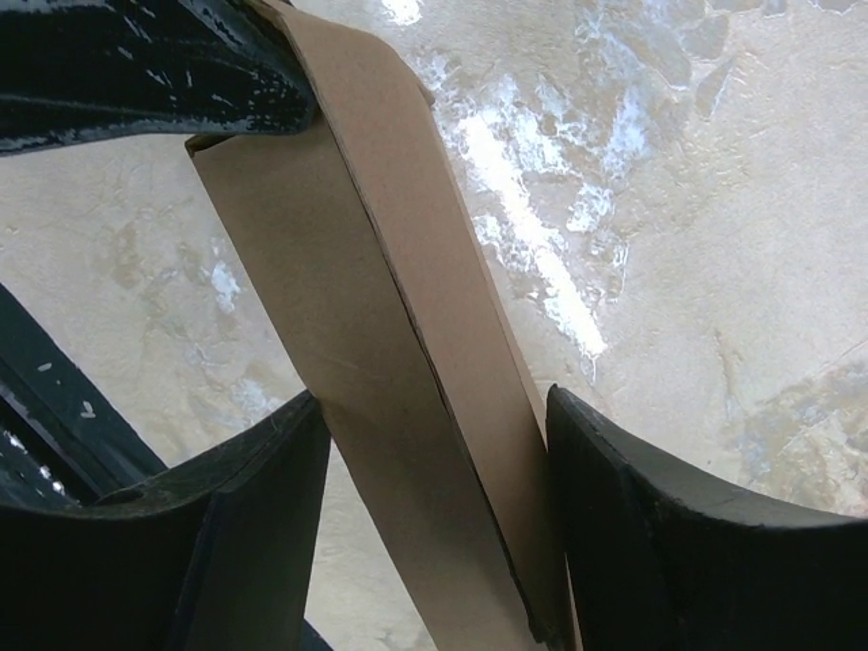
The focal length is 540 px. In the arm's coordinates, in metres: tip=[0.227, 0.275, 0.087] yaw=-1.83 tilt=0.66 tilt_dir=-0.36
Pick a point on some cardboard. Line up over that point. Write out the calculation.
Cardboard: at (345, 216)
Where the gripper would land: (439, 397)
Gap right in the image ≈ -0.020 m
Gap up in the image ≈ 0.049 m
Image right, in the arm's axes = (cos(yaw), sin(yaw)) = (cos(-1.83), sin(-1.83)) = (-0.256, -0.967)
Image up, in the arm's axes = (-sin(yaw), cos(yaw)) = (0.967, -0.256)
Move = gap right * image right + gap up * image up = -0.020 * (-0.256, -0.967) + 0.049 * (0.967, -0.256) = (0.053, 0.007) m
Target = tip + move = (0.227, 0.275) + (0.053, 0.007) = (0.280, 0.282) m
Distance to move = sqrt(0.053^2 + 0.007^2) = 0.053 m
Already lined up (within 0.02 m)? 0.053 >= 0.02, so no
